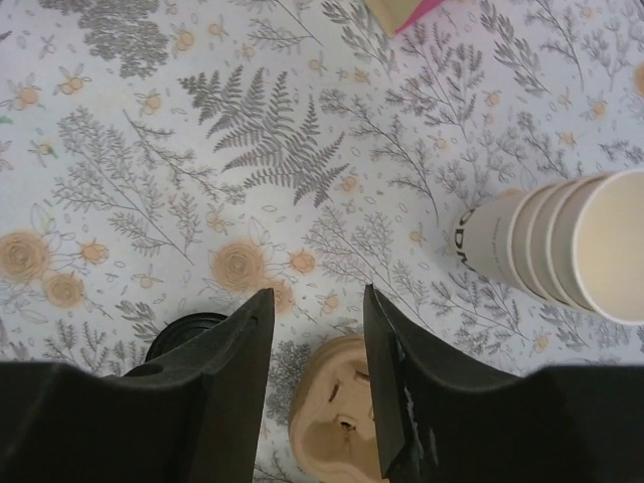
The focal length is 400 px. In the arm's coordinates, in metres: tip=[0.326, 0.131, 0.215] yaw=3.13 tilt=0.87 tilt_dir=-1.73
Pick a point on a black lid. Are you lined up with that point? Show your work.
Black lid: at (184, 329)
Where the gripper would land if lowered vertically: (282, 264)
Offset right in the image ≈ -0.080 m
Offset up in the image ≈ -0.051 m
Image right, in the arm's axes = (cos(yaw), sin(yaw)) = (cos(3.13), sin(3.13)) = (-1.000, 0.012)
Image up, in the arm's axes = (-sin(yaw), cos(yaw)) = (-0.012, -1.000)
Move = offset right × image right + offset up × image up = -0.080 × (-1.000, 0.012) + (-0.051) × (-0.012, -1.000) = (0.081, 0.050) m
Goal = tip + move = (0.326, 0.131) + (0.081, 0.050) = (0.407, 0.181) m
Distance to move = √(0.081² + 0.050²) = 0.095 m
Lined up (within 0.02 m)? 0.095 ≥ 0.02, so no
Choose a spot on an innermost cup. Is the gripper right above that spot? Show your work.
Innermost cup: at (609, 233)
Where the gripper would land if lowered vertically: (282, 264)
Offset right in the image ≈ 0.196 m
Offset up in the image ≈ 0.024 m
Image right, in the arm's axes = (cos(yaw), sin(yaw)) = (cos(3.13), sin(3.13)) = (-1.000, 0.012)
Image up, in the arm's axes = (-sin(yaw), cos(yaw)) = (-0.012, -1.000)
Move = offset right × image right + offset up × image up = 0.196 × (-1.000, 0.012) + 0.024 × (-0.012, -1.000) = (-0.196, -0.022) m
Goal = tip + move = (0.326, 0.131) + (-0.196, -0.022) = (0.130, 0.109) m
Distance to move = √((-0.196)² + (-0.022)²) = 0.197 m
Lined up (within 0.02 m)? 0.197 ≥ 0.02, so no
